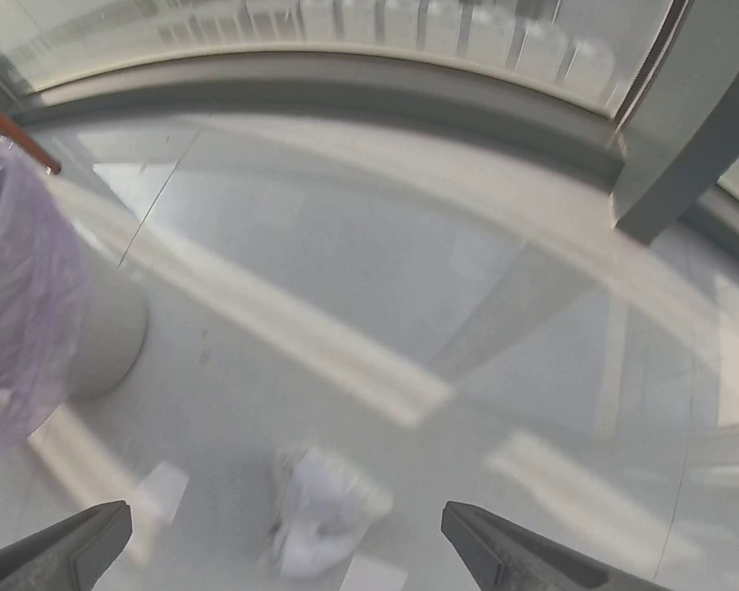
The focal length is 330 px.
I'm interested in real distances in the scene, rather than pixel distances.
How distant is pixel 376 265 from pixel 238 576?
0.387m

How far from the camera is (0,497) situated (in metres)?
0.223

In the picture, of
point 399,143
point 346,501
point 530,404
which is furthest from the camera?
point 399,143

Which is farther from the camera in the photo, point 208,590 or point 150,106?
point 150,106

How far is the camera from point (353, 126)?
50.5 cm

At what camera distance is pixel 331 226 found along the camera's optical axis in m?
0.429

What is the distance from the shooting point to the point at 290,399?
0.334 meters

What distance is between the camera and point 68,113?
556 mm

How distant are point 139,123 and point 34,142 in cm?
23.2

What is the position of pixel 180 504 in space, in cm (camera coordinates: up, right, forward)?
(-22.5, -19.8, 27.2)

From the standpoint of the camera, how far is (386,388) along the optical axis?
346 millimetres

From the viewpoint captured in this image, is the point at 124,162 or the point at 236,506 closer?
the point at 236,506

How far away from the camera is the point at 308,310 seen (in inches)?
14.94

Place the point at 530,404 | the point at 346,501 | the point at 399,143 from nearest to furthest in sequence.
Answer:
the point at 346,501 → the point at 530,404 → the point at 399,143

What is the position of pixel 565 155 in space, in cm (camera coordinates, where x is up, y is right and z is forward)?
(21.8, 30.7, 48.0)

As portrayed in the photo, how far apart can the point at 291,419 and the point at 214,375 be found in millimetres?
105

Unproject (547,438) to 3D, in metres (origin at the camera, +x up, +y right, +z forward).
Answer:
(-0.145, 0.201, 0.329)

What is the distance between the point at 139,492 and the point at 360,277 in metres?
0.367

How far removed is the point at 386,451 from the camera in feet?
1.043

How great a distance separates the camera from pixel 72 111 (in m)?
0.554

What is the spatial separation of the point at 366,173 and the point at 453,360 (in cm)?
27.6

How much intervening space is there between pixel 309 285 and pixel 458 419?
22.6 centimetres

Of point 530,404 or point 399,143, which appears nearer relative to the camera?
point 530,404
